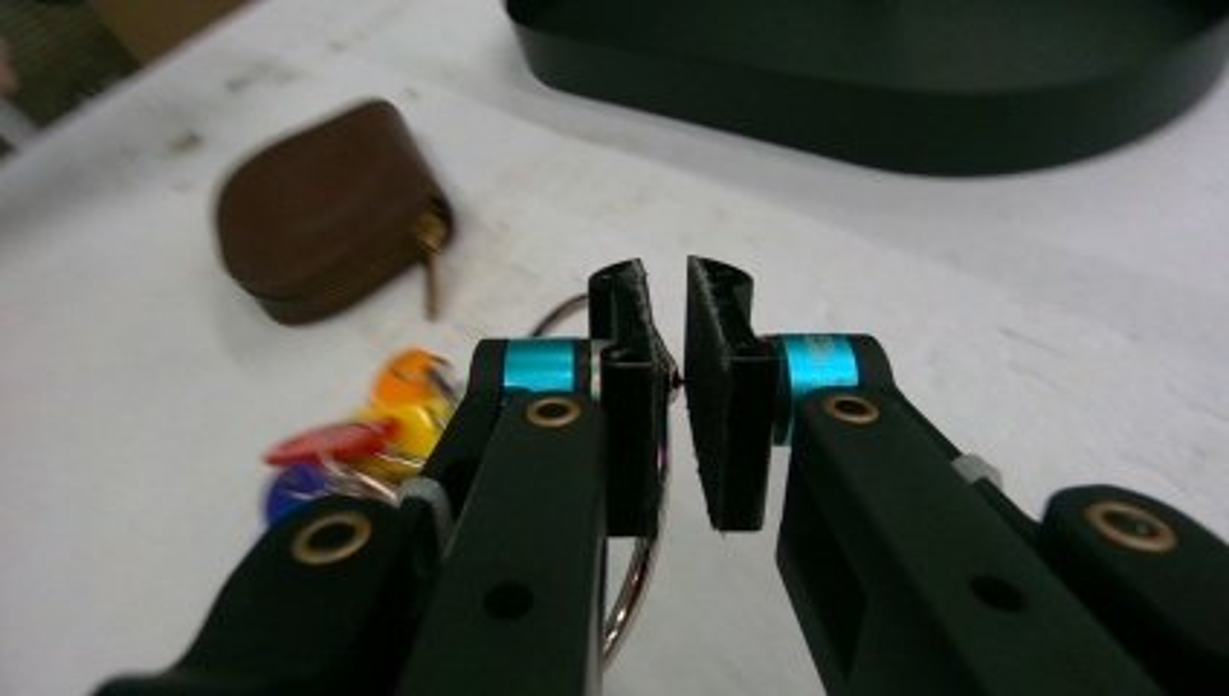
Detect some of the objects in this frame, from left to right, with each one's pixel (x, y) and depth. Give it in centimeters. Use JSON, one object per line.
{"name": "metal ring", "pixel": [302, 549], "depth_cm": 5.9}
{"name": "brown leather pouch", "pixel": [320, 218], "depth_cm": 23.2}
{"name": "metal ring", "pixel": [537, 413], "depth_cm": 7.9}
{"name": "metal ring", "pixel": [844, 407], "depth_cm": 7.9}
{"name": "black tray", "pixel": [900, 85], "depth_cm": 22.7}
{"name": "metal ring", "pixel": [1100, 514], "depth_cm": 6.2}

